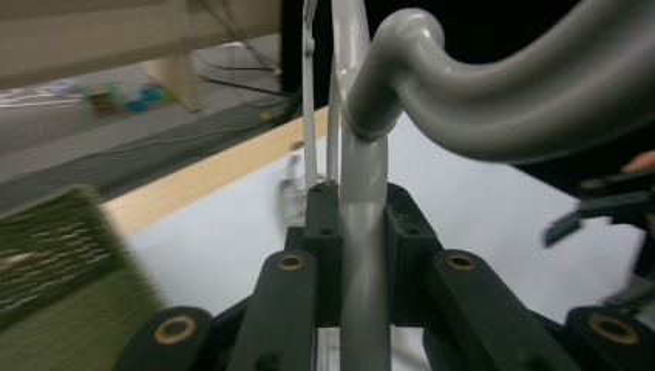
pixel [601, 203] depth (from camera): 29.5cm.
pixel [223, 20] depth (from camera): 155.9cm.
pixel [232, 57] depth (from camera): 218.9cm.
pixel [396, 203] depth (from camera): 9.2cm.
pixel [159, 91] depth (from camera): 181.3cm.
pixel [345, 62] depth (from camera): 10.8cm.
